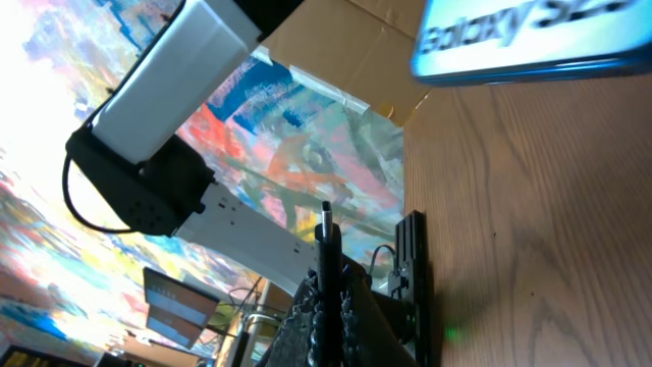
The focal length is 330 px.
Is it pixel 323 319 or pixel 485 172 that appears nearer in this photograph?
pixel 323 319

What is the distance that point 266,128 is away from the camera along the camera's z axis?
3.371 ft

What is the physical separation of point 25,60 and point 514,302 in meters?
1.35

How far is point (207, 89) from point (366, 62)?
61.5cm

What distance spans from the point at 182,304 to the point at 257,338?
0.44m

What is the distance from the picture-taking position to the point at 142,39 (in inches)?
34.30

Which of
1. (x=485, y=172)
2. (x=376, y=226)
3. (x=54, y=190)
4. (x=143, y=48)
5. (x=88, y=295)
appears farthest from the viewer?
(x=88, y=295)

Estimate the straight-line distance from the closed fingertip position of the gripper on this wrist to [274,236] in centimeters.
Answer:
31.9

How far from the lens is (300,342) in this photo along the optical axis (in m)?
0.06

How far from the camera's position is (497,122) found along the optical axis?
518 millimetres

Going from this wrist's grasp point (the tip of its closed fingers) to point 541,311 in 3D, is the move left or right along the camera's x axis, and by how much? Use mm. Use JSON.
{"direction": "right", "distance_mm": 218}

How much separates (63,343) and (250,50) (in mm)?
4710

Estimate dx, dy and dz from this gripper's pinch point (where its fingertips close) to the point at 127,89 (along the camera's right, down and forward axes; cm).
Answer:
(-15.5, -10.9, 16.7)

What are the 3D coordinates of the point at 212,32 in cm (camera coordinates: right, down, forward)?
(-7.7, -10.4, 22.8)

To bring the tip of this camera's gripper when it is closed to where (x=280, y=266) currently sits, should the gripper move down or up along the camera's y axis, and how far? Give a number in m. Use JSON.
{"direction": "down", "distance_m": 0.068}

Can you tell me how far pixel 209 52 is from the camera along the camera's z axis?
23.8 cm

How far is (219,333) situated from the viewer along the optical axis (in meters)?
2.10

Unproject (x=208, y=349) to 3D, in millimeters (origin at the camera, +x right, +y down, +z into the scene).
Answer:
(-866, 1264, 2482)

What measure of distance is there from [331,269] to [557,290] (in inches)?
13.34

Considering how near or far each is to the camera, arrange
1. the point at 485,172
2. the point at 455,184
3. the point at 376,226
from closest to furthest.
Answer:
the point at 485,172, the point at 455,184, the point at 376,226

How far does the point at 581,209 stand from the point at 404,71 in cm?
55.3

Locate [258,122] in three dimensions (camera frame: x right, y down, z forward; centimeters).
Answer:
(-19.8, -18.1, 101.6)

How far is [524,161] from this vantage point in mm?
431

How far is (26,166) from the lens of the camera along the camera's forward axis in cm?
136.6

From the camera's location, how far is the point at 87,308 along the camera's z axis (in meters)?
2.58

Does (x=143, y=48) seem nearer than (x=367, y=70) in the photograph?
No

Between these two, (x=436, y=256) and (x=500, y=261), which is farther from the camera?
(x=436, y=256)
